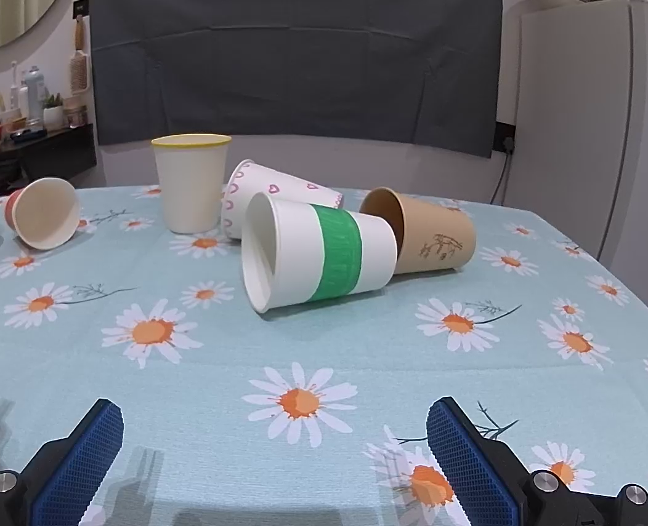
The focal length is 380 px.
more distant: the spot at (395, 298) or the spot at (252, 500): The spot at (395, 298).
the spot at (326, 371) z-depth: 198 millimetres.
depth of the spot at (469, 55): 895 millimetres.
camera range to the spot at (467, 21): 852 millimetres.
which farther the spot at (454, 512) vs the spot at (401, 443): The spot at (401, 443).
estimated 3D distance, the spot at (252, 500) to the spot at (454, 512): 83 millimetres.
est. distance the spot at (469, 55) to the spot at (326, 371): 1037 millimetres.
